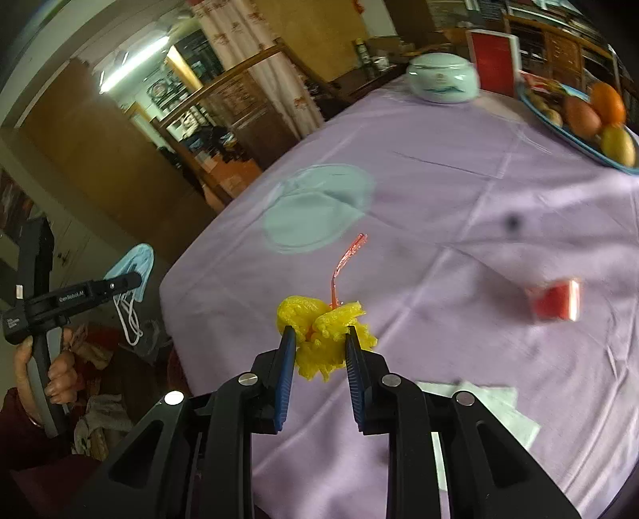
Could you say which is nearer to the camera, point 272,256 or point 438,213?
point 438,213

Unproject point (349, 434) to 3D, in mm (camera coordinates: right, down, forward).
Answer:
(22, 129, 163)

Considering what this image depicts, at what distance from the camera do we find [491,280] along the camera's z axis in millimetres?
176

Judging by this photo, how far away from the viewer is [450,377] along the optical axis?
0.514 feet

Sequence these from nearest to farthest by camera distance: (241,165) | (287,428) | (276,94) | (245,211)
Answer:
(287,428) → (245,211) → (276,94) → (241,165)

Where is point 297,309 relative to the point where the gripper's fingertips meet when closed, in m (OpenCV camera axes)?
(-0.014, -0.016, 0.003)

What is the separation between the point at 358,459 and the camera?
0.15m

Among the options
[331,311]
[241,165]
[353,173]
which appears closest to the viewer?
[331,311]

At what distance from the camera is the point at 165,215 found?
1380 mm

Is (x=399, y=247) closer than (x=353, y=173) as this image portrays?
Yes

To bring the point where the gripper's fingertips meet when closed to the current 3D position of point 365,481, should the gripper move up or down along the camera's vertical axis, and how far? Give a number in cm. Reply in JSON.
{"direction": "down", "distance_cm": 12.6}

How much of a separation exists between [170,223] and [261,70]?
1246 mm

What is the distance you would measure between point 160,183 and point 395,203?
1.57 m

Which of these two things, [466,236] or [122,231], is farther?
[122,231]

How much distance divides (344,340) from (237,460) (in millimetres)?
81

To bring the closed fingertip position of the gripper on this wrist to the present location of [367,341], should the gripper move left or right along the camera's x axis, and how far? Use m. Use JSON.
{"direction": "right", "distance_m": 0.023}

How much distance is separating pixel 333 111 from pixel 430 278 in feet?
5.85

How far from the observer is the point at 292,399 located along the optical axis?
196 millimetres

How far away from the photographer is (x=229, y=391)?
6.8cm

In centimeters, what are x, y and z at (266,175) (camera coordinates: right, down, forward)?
(-9.4, -16.4, 38.6)

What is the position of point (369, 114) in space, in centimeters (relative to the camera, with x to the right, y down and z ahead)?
(8.7, -28.9, 37.7)

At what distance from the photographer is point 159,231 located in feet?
4.58

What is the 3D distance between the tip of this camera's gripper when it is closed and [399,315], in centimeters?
9.5

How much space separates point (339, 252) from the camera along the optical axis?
0.843 ft

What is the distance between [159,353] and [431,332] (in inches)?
59.74

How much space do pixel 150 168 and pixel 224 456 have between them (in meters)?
1.68

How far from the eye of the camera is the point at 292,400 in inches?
7.69
